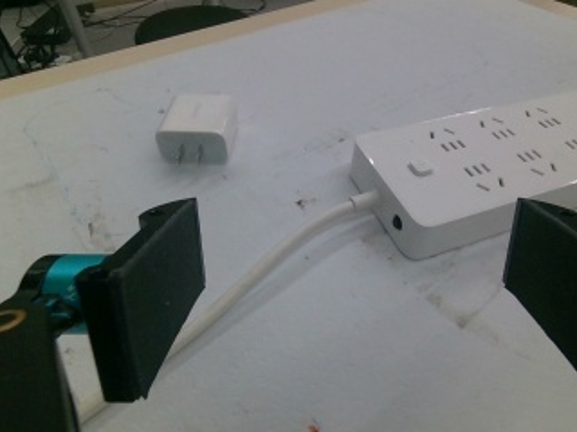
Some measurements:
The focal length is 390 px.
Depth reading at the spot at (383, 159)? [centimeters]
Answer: 24 centimetres from the camera.
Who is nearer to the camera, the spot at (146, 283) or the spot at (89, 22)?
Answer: It looks like the spot at (146, 283) is nearer.
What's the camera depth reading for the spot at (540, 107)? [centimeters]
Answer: That's 28 centimetres.
